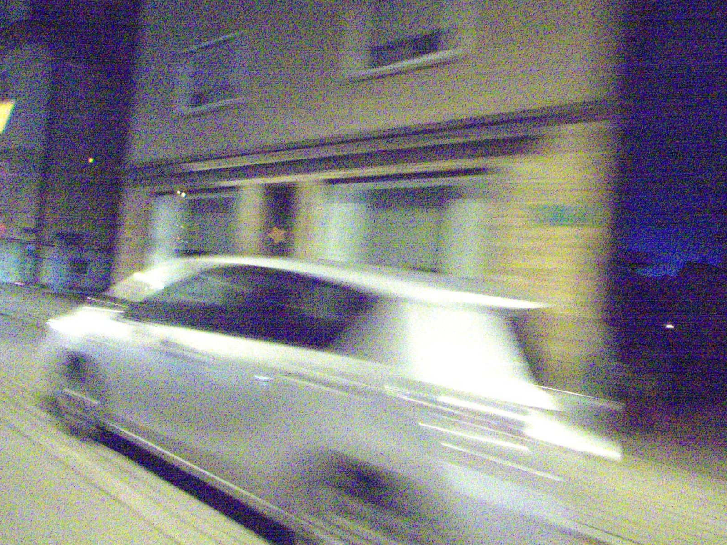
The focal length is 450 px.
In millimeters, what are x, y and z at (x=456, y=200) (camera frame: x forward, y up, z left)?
(6718, 1022, -1364)

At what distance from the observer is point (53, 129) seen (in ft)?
45.7

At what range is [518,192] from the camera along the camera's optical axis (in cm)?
572

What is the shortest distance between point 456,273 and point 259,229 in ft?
12.0

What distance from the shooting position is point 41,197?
44.6 ft

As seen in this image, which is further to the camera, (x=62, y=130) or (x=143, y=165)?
(x=62, y=130)

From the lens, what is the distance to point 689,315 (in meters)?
56.5

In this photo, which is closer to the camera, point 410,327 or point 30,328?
point 410,327

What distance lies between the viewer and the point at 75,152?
14475 millimetres

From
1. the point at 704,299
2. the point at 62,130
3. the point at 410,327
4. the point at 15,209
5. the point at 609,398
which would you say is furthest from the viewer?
the point at 704,299

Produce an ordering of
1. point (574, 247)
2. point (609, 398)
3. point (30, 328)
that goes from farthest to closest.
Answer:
point (609, 398)
point (30, 328)
point (574, 247)

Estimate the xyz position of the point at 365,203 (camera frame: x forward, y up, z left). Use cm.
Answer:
(746, 109, -3)

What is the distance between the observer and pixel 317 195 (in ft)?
23.9

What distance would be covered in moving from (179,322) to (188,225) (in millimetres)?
6263

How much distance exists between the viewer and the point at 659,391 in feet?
35.0

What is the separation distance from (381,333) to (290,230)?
665 cm

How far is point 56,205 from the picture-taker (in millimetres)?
14065

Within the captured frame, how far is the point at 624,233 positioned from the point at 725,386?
5.19 m

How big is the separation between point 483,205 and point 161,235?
7.09 m

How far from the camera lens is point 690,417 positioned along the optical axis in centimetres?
799

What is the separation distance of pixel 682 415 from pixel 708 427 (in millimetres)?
971

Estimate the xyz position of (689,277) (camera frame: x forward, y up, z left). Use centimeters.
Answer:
(5698, -67, -3960)

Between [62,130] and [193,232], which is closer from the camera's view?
[193,232]
